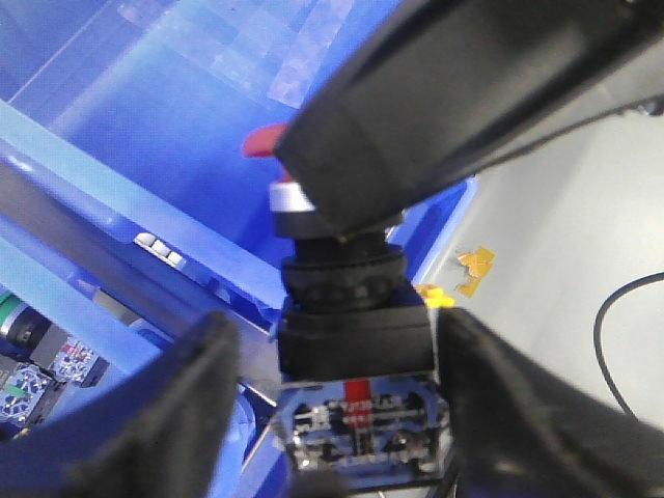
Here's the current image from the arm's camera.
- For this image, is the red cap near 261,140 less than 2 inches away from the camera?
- no
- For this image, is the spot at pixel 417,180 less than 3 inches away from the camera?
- no
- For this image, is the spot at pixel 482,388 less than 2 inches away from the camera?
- no
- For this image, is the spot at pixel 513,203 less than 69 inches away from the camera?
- yes
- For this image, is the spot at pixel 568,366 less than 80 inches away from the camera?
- yes
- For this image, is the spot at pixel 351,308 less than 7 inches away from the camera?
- yes
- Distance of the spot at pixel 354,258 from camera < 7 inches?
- yes
